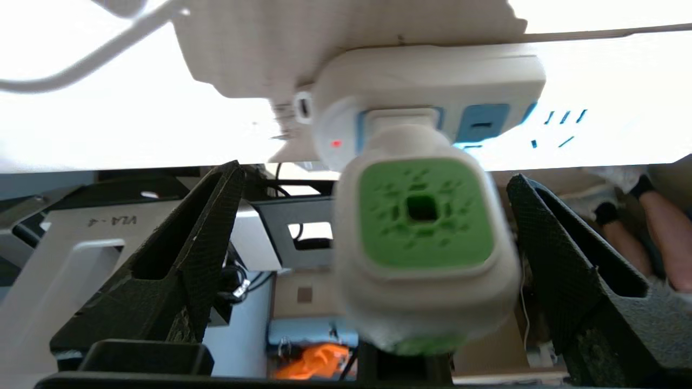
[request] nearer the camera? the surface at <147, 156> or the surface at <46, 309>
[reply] the surface at <147, 156>
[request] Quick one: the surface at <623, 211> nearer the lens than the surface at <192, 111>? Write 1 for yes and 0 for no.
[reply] 0
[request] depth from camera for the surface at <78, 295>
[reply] About 38.7 cm.
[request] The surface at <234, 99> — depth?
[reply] 19.4 cm or so.
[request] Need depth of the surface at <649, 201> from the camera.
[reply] Its depth is about 127.8 cm.
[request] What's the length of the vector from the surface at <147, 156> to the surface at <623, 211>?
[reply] 170.2 cm
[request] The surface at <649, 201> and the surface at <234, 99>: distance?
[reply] About 162.6 cm, straight-line.
